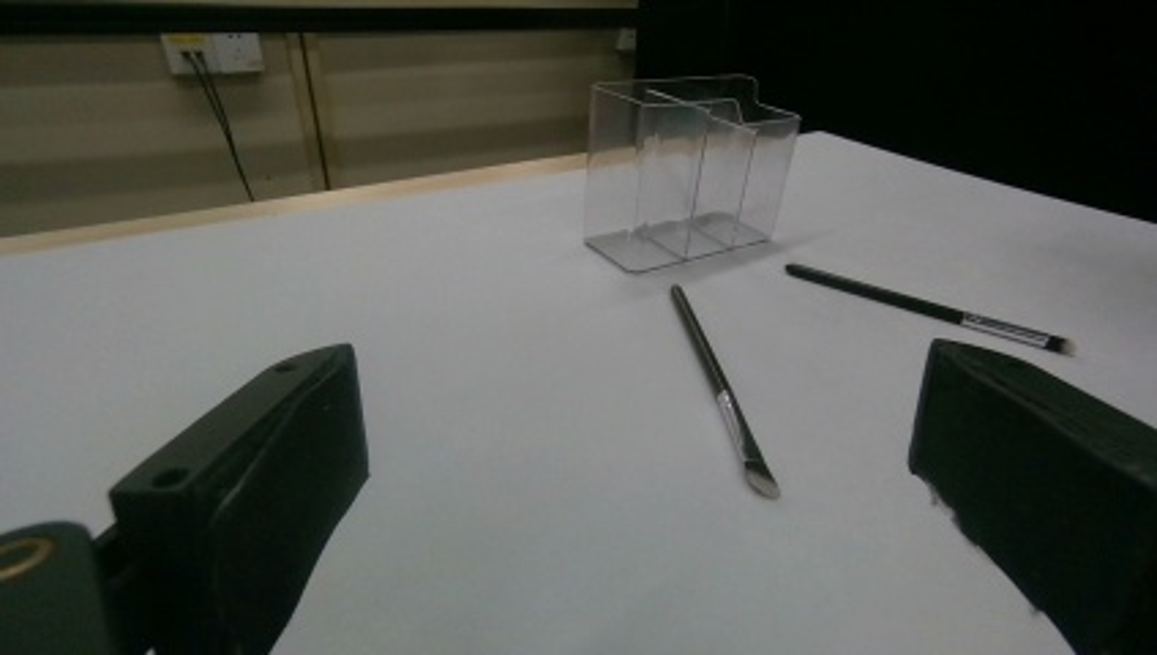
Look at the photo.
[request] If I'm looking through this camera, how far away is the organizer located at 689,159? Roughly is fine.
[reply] 34cm
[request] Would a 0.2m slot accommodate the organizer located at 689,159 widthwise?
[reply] yes
